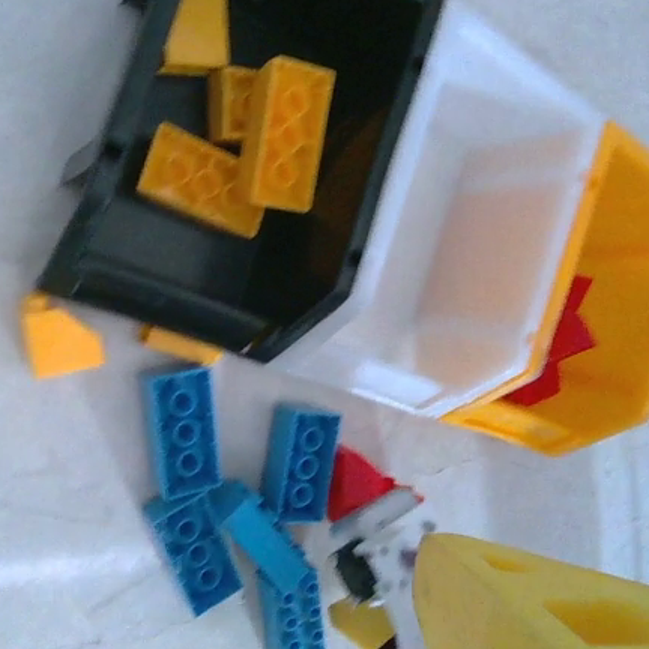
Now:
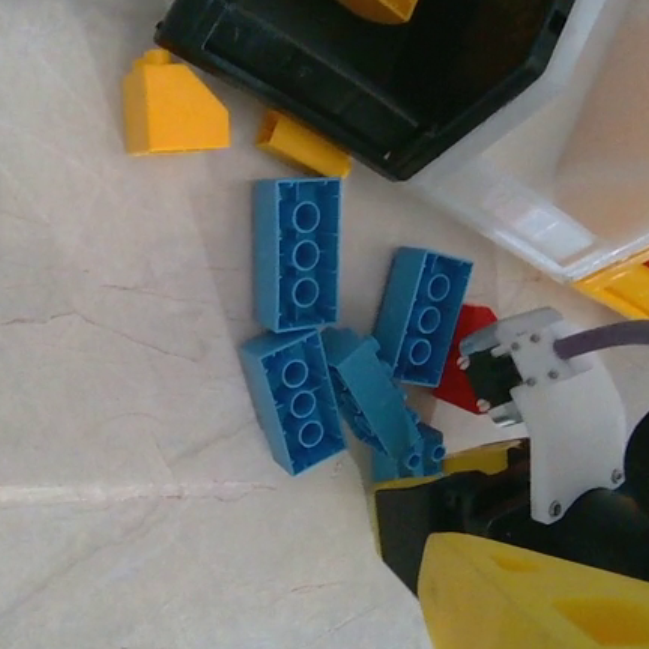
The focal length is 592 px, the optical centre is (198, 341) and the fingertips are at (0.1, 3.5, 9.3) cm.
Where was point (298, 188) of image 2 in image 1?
[172, 381]
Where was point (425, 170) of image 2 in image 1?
[280, 356]
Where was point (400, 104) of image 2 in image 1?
[248, 312]
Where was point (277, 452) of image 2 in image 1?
[181, 596]
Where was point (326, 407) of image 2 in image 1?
[221, 554]
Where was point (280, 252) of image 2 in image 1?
[162, 434]
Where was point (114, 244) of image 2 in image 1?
[21, 438]
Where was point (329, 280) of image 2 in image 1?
[210, 450]
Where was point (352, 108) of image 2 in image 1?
[207, 320]
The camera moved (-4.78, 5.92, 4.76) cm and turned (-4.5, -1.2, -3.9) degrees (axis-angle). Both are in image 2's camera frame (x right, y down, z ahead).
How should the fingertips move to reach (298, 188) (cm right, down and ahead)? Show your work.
Match in image 1: (172, 381)
Lens distortion: small
Corrected for the turn = (172, 381) rotated by (4.5, 1.2, 3.9) degrees = (183, 333)
Disparity in y = 333 - 188 = 145 px
Pixels from centre = 333 - 341 = -8 px
Depth = (focal length * move down - pixels from centre * move ahead) / disparity = (592 * 5.92 - (-8) * 4.76) / 145 = (3504.64 - (-38.08)) / 145 = 3542.72 / 145 = 24.4 cm
Right of the camera = (x - centre x) * depth / focal length = (298 - 198) * 24.4 / 592 = 4.1 cm
Down from the camera = (y - centre y) * depth / focal length = (188 - 341) * 24.4 / 592 = -6.3 cm
From the fingertips = (right, down, depth) - fingertips = (4.1, -6.3, 24.4) - (0.1, 3.5, 9.3) = (4.0, -9.8, 15.1) cm
Would the fingertips close on that exact spot? no
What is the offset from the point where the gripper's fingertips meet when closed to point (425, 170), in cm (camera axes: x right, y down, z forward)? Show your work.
Match in image 1: (280, 356)
Lens distortion: small
Corrected for the turn = (280, 356) rotated by (4.5, 1.2, 3.9) degrees = (293, 315)
Disparity in y = 315 - 170 = 145 px
Pixels from centre = 315 - 341 = -26 px
Depth = (focal length * move down - pixels from centre * move ahead) / disparity = (592 * 5.92 - (-26) * 4.76) / 145 = (3504.64 - (-123.76)) / 145 = 3628.4 / 145 = 25.0 cm
Right of the camera = (x - centre x) * depth / focal length = (425 - 198) * 25.0 / 592 = 9.6 cm
Down from the camera = (y - centre y) * depth / focal length = (170 - 341) * 25.0 / 592 = -7.2 cm
From the fingertips = (right, down, depth) - fingertips = (9.6, -7.2, 25.0) - (0.1, 3.5, 9.3) = (9.5, -10.7, 15.7) cm
Would the fingertips close on that exact spot? no
